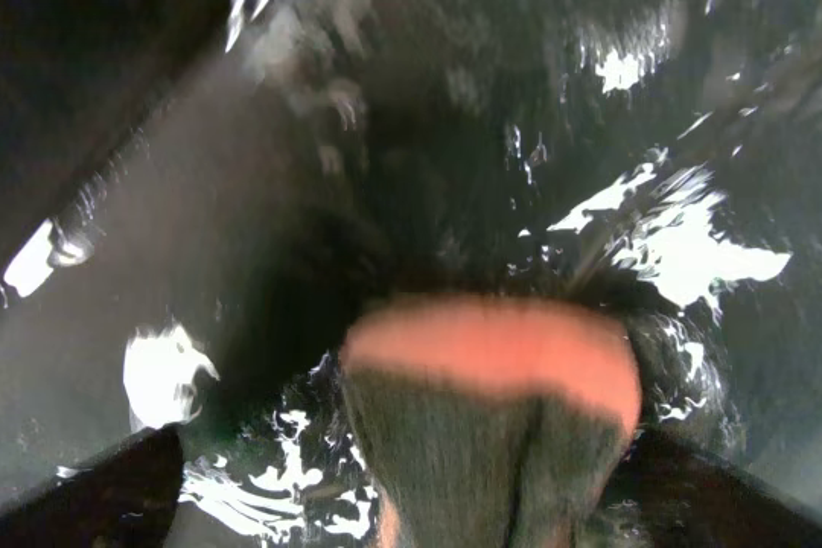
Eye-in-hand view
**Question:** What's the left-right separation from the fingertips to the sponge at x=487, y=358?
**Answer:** 1.3 centimeters right

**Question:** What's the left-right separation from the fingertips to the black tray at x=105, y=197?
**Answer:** 5.5 centimeters left

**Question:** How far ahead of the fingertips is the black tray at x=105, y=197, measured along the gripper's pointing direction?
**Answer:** 1.6 centimeters

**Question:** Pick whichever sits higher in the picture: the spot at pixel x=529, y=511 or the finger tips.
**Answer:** the finger tips

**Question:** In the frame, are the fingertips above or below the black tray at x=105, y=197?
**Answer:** below

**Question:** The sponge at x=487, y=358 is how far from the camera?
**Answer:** 7.8 centimeters

